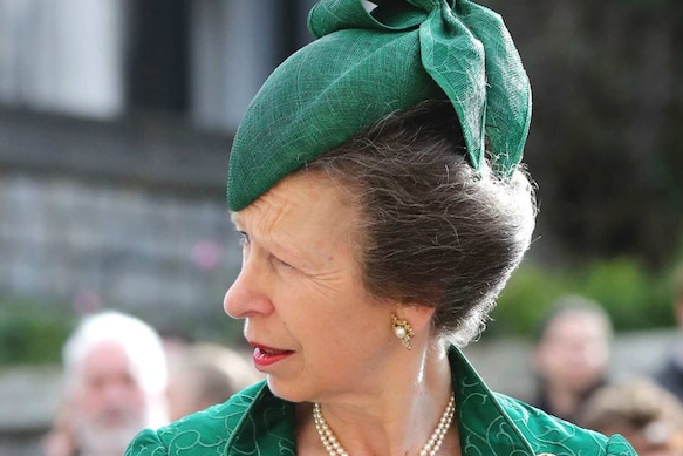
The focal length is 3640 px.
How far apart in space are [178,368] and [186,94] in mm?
18841

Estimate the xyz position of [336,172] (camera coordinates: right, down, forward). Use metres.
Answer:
(-0.01, -0.07, 4.64)

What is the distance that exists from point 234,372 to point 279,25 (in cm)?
1782

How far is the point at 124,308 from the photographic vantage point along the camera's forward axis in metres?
22.7

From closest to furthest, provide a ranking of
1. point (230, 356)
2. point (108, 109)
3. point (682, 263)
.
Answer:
1. point (230, 356)
2. point (682, 263)
3. point (108, 109)

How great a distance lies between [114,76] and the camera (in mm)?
28976

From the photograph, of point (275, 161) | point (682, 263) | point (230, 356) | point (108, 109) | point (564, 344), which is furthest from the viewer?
point (108, 109)

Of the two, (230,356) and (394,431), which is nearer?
(394,431)

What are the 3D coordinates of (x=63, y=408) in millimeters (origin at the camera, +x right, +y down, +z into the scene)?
(-956, 621, 12528)

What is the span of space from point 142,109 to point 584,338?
15.9 m

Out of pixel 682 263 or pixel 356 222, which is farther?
pixel 682 263

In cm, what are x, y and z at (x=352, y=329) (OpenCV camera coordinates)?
(1, 13, 477)

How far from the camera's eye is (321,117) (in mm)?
4577

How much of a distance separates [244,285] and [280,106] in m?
0.25

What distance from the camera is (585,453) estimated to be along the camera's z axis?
16.4 feet

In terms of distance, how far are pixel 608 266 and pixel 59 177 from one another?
3.47m

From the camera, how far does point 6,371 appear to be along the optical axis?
1910 cm

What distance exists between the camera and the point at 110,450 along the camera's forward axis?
1108 centimetres

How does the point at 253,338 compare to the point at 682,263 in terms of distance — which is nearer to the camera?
the point at 253,338

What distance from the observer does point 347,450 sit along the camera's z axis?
4.94m

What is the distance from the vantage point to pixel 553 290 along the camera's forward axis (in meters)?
20.6

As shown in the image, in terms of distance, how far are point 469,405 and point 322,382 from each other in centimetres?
36

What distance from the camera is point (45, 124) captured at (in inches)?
894
